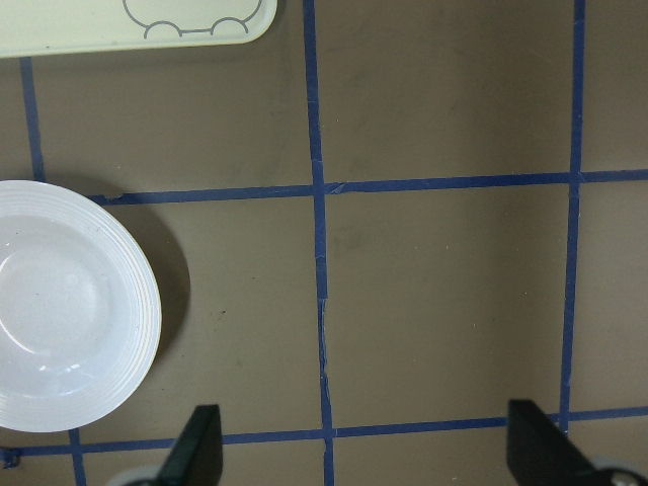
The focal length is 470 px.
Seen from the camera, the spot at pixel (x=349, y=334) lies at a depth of 449 millimeters.
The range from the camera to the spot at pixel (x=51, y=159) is 413 millimeters.
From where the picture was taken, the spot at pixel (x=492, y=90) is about 418 millimeters away.
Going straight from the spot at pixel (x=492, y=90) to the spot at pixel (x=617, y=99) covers 115 millimeters.
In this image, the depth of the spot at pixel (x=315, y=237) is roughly 433 millimeters.
